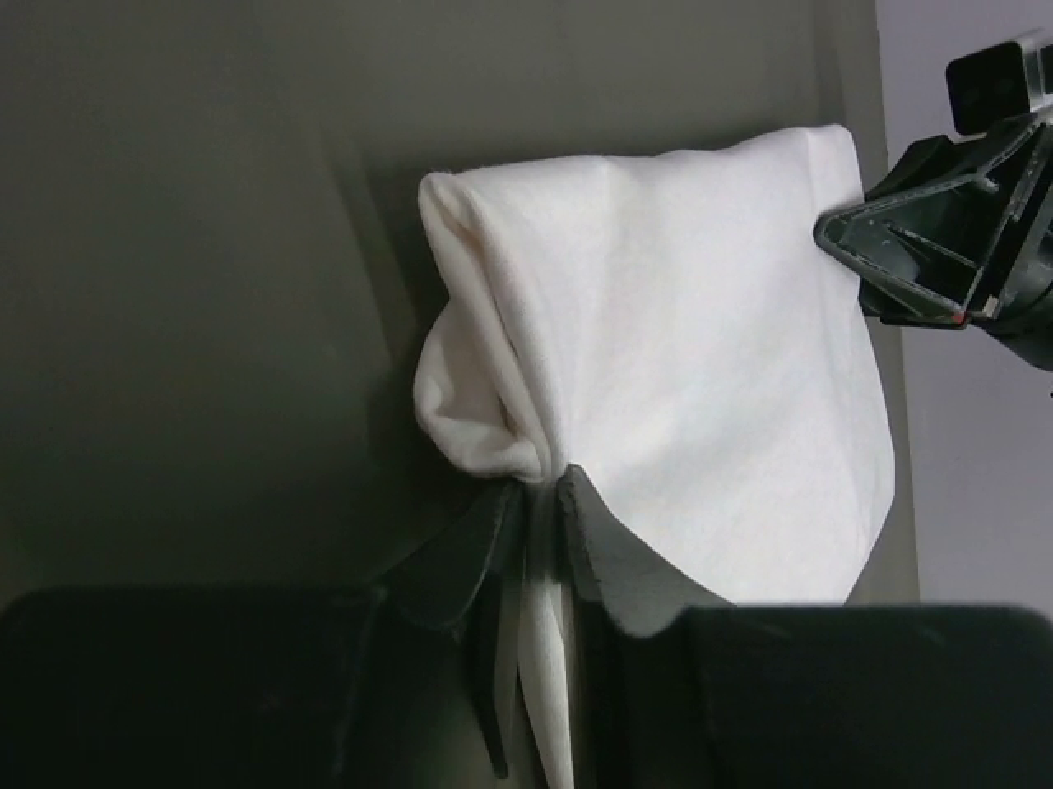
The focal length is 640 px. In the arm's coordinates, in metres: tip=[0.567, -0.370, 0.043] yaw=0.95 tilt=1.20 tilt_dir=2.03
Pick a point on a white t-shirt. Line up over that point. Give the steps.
White t-shirt: at (658, 346)
Spot straight below the gripper: (497, 477)
Gap right in the picture ≈ 0.042 m
Gap up in the picture ≈ 0.036 m
Picture right, in the arm's axes = (cos(yaw), sin(yaw)) = (cos(0.95), sin(0.95)) = (0.582, 0.813)
Picture up, in the arm's axes = (-sin(yaw), cos(yaw)) = (-0.813, 0.582)
Move = gap right * picture right + gap up * picture up = 0.042 * (0.582, 0.813) + 0.036 * (-0.813, 0.582) = (-0.005, 0.055) m
Target = tip + move = (0.567, -0.370) + (-0.005, 0.055) = (0.562, -0.315) m
Length of the move = sqrt((-0.005)^2 + 0.055^2) = 0.055 m
Lined up before moving (within 0.02 m)? 0.055 >= 0.02, so no
